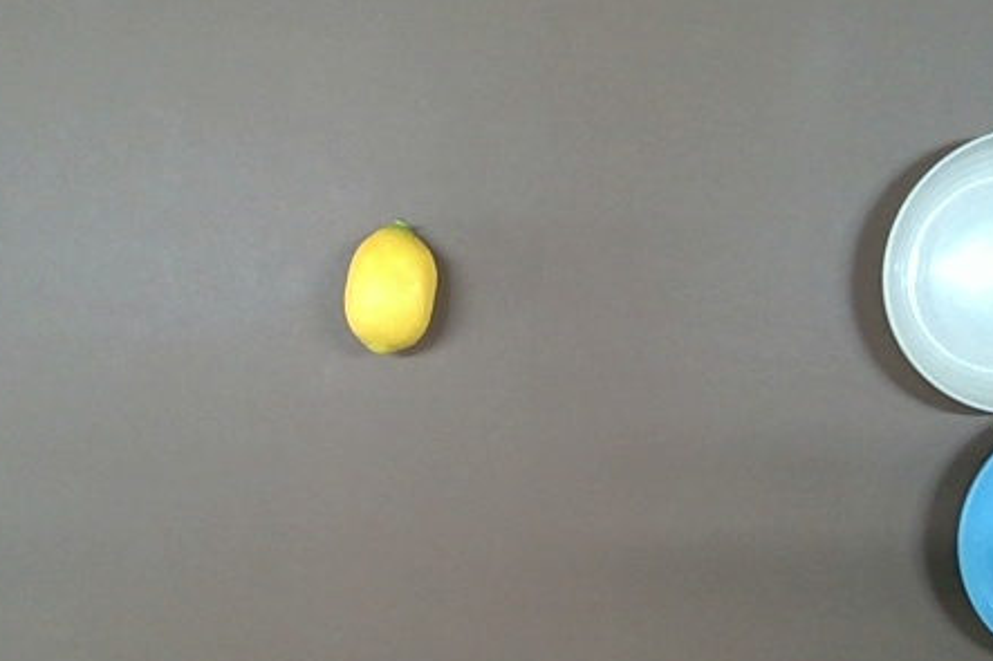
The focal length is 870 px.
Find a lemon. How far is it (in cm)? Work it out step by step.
Position in the image: (391, 285)
Opposite edges: (391, 225), (391, 352)
Apparent span = 352 − 225 = 127 px
Actual span ≈ 8.7 cm
Depth = focal length × actual span ÷ apparent span = 870 × 8.7 ÷ 127 = 59.6 cm
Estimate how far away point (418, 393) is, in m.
0.645
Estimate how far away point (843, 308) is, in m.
0.626
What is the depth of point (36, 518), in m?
0.666
